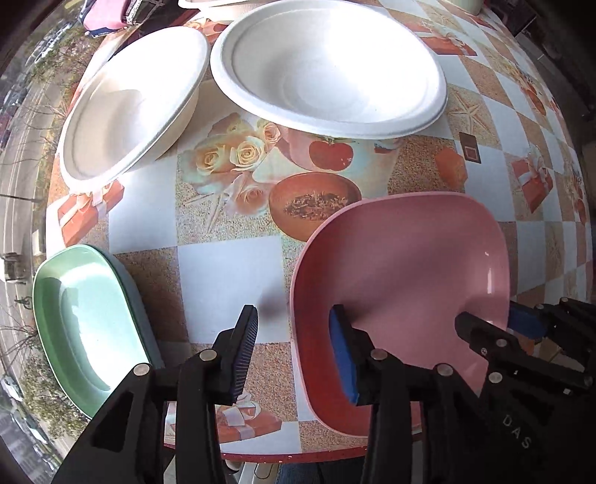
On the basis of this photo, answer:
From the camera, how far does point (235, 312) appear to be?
150 millimetres

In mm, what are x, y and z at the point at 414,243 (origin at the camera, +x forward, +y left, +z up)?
(118, -70, 6)

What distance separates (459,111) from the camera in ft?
0.46

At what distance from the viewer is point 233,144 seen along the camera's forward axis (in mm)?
150

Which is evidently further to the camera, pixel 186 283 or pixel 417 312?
pixel 186 283

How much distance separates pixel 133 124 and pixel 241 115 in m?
0.11

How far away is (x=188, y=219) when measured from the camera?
0.500 feet

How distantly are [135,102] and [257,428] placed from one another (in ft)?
1.07

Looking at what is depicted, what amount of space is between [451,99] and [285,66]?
6.17 inches

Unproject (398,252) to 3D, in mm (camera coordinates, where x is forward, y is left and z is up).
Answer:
(119, -59, 0)

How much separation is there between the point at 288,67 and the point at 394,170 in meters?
0.12

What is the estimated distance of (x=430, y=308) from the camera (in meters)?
0.12

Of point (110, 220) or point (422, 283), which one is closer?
point (422, 283)

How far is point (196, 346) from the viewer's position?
152 millimetres

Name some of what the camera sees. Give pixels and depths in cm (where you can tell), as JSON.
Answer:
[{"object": "patterned tablecloth", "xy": [223, 268], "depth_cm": 15.1}, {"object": "green plate", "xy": [82, 328]}, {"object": "pink squarish plate", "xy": [405, 279], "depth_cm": 12.1}]

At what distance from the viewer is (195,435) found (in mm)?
38

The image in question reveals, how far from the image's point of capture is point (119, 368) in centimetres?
14.9
